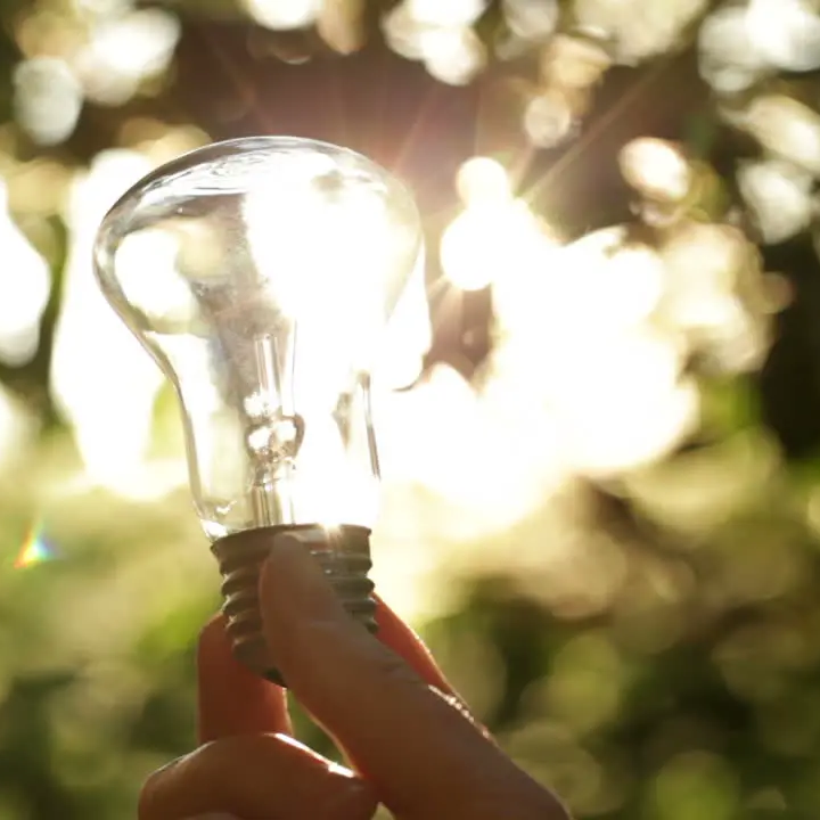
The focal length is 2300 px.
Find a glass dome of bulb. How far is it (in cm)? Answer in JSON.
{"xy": [267, 318], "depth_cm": 39.9}
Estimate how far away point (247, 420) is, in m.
0.399
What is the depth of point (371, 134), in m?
0.518
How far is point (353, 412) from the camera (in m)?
0.406
